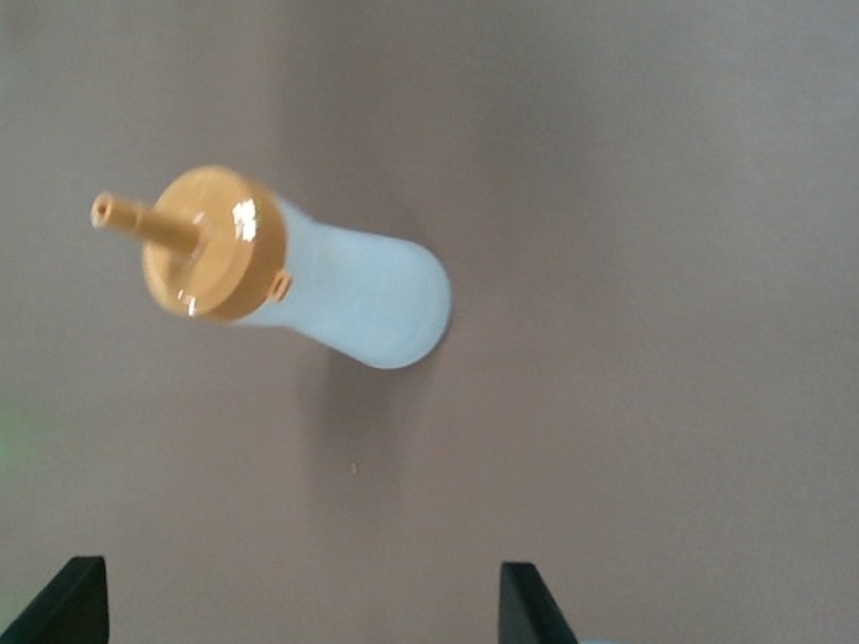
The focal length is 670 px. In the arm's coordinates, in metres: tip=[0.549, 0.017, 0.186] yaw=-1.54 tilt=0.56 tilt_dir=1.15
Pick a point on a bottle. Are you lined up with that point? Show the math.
Bottle: at (235, 254)
Where the gripper would land: (519, 490)
Offset right in the image ≈ -0.045 m
Offset up in the image ≈ 0.090 m
Image right, in the arm's axes = (cos(yaw), sin(yaw)) = (cos(-1.54), sin(-1.54)) = (0.031, -1.000)
Image up, in the arm's axes = (-sin(yaw), cos(yaw)) = (1.000, 0.031)
Move = offset right × image right + offset up × image up = -0.045 × (0.031, -1.000) + 0.090 × (1.000, 0.031) = (0.089, 0.048) m
Target = tip + move = (0.549, 0.017) + (0.089, 0.048) = (0.638, 0.065) m
Length of the move = √(0.089² + 0.048²) = 0.101 m
Lined up (within 0.02 m)? 0.101 ≥ 0.02, so no
